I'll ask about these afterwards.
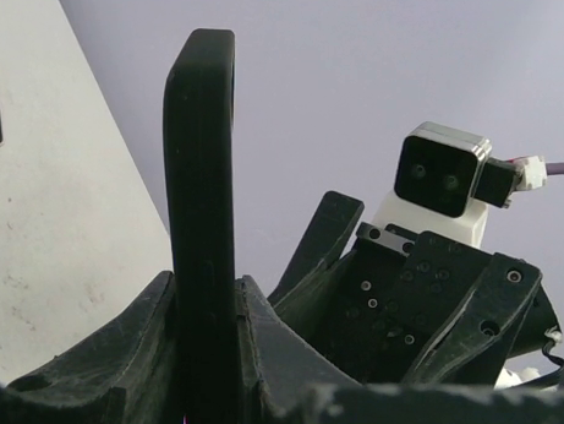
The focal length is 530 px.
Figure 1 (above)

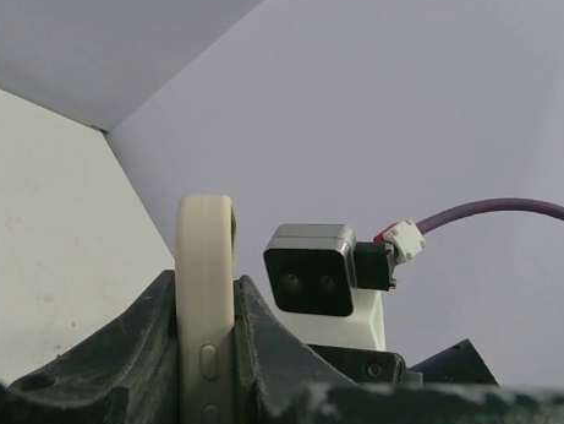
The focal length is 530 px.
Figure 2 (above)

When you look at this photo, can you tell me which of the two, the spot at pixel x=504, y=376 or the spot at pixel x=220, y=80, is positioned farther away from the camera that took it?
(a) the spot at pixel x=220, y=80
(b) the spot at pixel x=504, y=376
(a) the spot at pixel x=220, y=80

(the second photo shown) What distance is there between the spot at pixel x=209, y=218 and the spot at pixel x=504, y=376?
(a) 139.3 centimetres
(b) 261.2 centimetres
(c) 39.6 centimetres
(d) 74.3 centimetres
(d) 74.3 centimetres

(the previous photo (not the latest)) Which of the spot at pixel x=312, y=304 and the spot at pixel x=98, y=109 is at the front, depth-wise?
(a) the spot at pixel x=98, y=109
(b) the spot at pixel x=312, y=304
(b) the spot at pixel x=312, y=304

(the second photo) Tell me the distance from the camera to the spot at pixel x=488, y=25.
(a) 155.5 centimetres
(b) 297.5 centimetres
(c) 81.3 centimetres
(c) 81.3 centimetres

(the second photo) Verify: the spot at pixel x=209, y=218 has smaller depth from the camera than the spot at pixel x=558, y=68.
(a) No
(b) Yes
(b) Yes

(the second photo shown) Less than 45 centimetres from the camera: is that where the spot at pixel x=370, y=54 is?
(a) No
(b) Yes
(a) No

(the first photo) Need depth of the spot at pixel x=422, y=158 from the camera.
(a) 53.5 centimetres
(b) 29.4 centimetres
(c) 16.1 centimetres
(b) 29.4 centimetres

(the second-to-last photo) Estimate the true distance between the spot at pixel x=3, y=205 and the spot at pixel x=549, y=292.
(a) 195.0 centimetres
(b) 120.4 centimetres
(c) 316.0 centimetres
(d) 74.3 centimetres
(d) 74.3 centimetres

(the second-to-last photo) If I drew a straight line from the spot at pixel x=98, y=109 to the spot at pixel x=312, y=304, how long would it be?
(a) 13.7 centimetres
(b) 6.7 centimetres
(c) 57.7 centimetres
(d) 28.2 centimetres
(c) 57.7 centimetres

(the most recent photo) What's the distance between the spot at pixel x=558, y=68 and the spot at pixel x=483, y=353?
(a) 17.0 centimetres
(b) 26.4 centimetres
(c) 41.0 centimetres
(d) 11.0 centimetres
(c) 41.0 centimetres

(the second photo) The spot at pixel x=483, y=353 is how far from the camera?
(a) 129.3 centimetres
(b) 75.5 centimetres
(b) 75.5 centimetres

